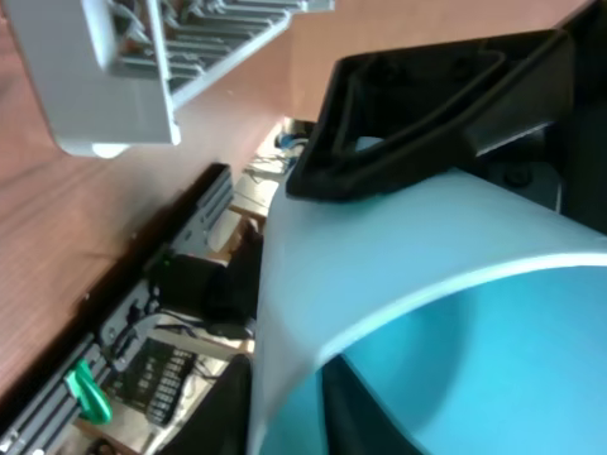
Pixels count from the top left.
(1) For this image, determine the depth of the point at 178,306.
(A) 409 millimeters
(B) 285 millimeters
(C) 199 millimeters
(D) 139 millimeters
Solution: A
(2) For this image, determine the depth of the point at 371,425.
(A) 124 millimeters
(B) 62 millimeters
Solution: B
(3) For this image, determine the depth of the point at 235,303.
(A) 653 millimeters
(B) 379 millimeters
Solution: B
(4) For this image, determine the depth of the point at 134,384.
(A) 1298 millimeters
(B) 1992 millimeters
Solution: B
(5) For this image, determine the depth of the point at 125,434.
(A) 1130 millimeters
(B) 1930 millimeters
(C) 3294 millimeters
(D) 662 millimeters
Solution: B
